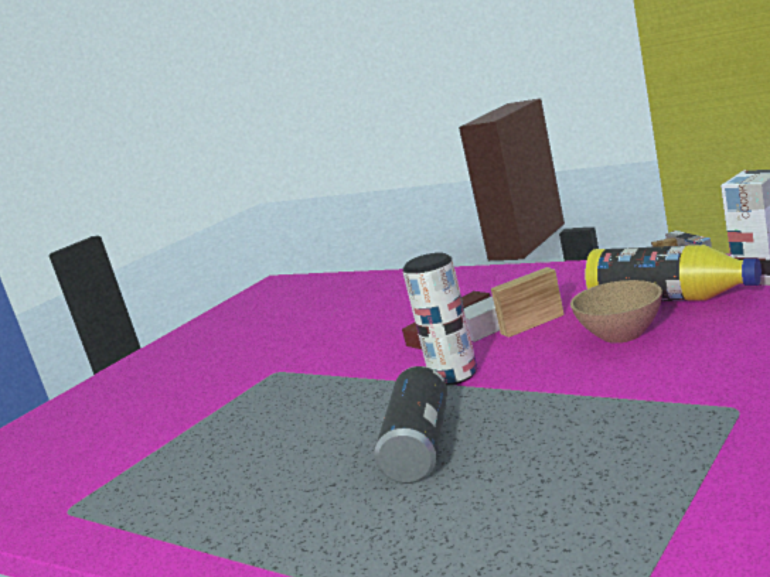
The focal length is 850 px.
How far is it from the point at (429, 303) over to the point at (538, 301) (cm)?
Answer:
about 18.2 centimetres
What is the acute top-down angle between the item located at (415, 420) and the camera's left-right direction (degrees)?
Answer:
about 81°
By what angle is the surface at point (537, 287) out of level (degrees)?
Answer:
about 90°
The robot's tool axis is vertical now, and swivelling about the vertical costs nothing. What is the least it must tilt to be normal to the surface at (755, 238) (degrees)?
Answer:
about 90°
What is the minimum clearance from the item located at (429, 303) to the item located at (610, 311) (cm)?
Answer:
about 11.3 centimetres
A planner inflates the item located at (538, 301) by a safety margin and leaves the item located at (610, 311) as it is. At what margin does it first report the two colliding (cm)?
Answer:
about 5.6 centimetres
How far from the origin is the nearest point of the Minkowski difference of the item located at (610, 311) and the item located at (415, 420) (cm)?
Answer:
about 16.7 centimetres
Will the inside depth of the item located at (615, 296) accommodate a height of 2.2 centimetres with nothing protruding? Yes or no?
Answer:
yes
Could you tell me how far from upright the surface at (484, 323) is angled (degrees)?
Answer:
about 0°
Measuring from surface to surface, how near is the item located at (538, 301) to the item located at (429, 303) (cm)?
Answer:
about 7.5 centimetres
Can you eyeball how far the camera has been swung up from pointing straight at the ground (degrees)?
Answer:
about 73°
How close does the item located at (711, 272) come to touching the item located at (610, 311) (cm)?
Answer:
about 2.2 centimetres
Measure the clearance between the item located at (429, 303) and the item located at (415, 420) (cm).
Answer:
about 5.0 centimetres
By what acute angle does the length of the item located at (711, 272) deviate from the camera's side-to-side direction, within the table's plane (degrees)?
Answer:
about 36°
